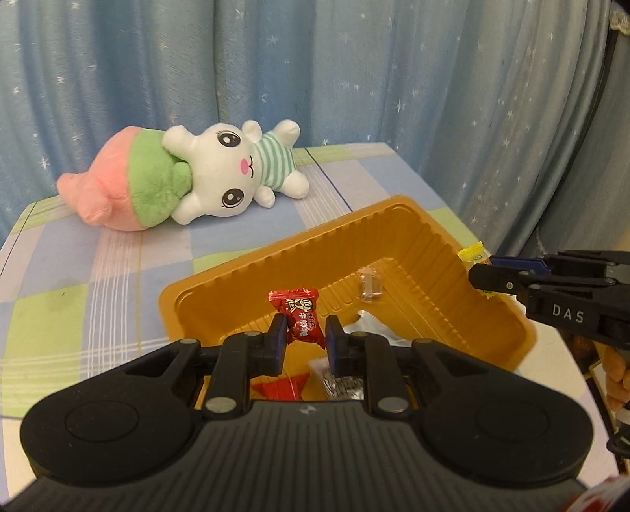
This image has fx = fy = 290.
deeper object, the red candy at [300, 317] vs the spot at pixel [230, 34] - The spot at pixel [230, 34]
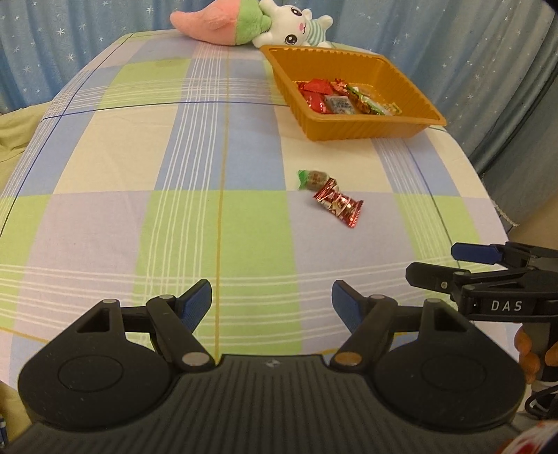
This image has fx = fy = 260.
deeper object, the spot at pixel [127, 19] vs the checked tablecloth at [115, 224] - The spot at pixel [127, 19]
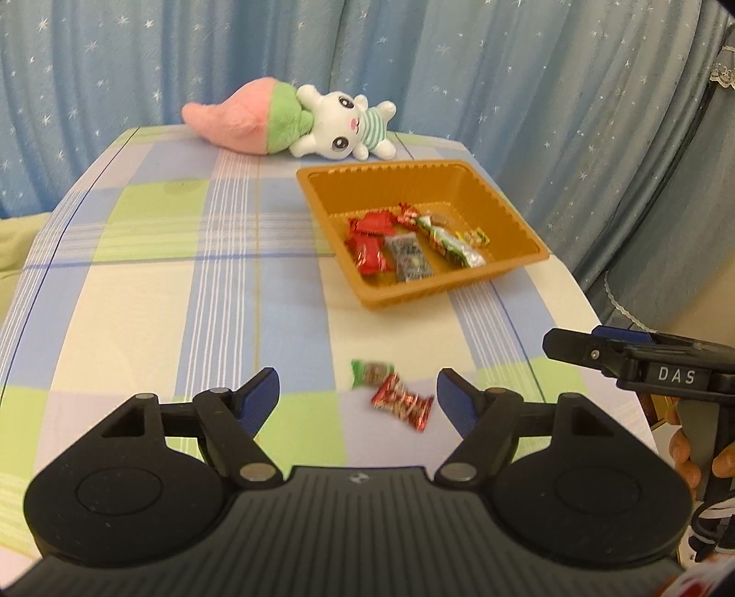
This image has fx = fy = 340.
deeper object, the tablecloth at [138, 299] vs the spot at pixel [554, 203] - The spot at pixel [554, 203]
